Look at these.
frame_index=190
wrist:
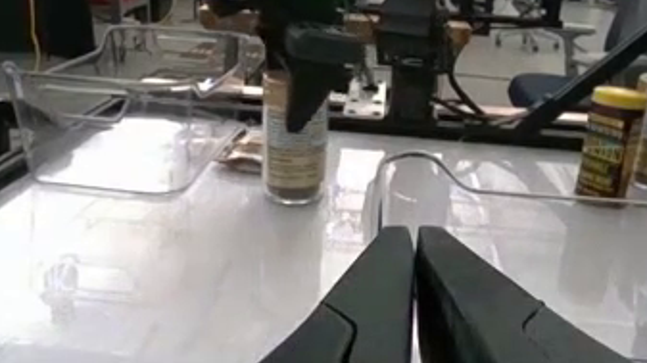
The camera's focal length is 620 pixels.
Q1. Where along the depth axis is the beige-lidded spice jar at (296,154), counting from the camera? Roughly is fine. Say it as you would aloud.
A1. five hundred thirty-six millimetres

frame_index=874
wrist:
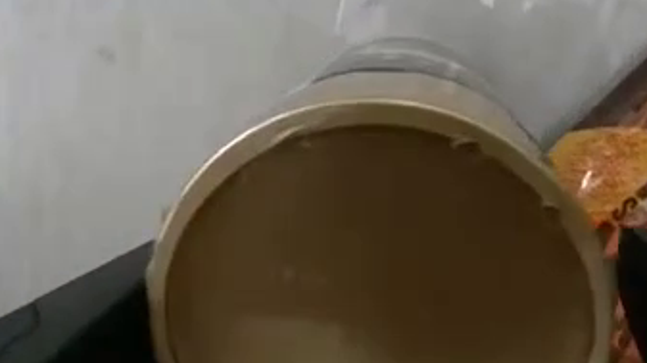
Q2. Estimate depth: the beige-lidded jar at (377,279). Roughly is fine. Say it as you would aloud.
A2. eighty-two millimetres

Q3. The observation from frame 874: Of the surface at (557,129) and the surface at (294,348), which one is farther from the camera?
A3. the surface at (557,129)

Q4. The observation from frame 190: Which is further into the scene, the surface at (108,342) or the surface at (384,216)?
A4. the surface at (384,216)

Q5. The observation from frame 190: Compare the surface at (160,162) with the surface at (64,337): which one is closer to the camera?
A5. the surface at (64,337)

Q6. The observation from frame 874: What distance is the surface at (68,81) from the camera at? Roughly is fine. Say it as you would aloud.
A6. one hundred ninety-five millimetres

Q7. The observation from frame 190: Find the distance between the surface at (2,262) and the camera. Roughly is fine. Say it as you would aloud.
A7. four hundred fifty-two millimetres

